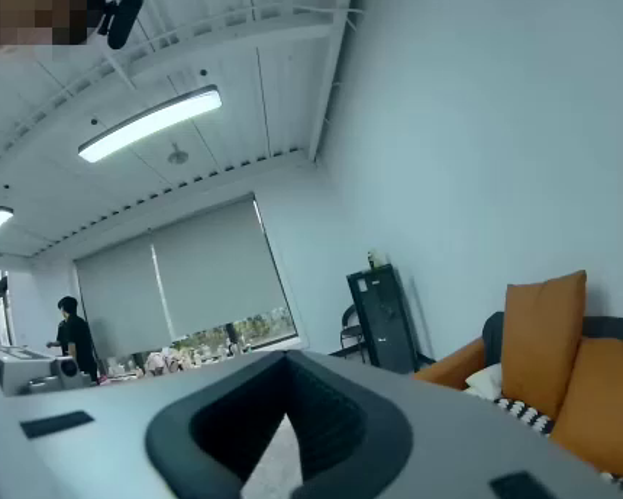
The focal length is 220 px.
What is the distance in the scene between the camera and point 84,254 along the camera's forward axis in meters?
2.516

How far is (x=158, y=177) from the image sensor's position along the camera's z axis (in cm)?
228.7

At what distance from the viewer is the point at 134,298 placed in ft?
8.642

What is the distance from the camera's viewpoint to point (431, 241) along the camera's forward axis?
1.447 meters

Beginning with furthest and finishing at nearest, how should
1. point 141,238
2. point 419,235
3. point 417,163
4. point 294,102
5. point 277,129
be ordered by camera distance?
point 141,238 → point 277,129 → point 294,102 → point 419,235 → point 417,163

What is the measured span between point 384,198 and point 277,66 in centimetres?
145.0

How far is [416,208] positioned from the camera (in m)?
1.489

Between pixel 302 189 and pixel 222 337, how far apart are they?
2329mm

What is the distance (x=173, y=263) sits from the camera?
2777 millimetres

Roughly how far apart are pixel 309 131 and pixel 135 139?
2011 mm

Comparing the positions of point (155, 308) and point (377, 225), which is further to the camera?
point (155, 308)

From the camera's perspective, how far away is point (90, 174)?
1632mm

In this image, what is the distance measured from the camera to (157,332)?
261.9cm

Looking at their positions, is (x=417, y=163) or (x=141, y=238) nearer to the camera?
(x=417, y=163)

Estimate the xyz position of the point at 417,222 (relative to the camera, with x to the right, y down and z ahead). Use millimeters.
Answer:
(775, -192, 1524)

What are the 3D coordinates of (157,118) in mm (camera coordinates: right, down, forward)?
(-1041, -909, 1154)

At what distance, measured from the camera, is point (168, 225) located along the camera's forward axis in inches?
112.18

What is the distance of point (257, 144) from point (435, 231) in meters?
2.208

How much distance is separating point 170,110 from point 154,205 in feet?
6.356

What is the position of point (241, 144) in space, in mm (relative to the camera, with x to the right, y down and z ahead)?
(-822, -1260, 2376)

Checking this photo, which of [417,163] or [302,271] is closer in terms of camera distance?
[417,163]

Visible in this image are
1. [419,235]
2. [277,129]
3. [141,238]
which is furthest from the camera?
[141,238]

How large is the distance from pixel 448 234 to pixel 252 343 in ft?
8.612
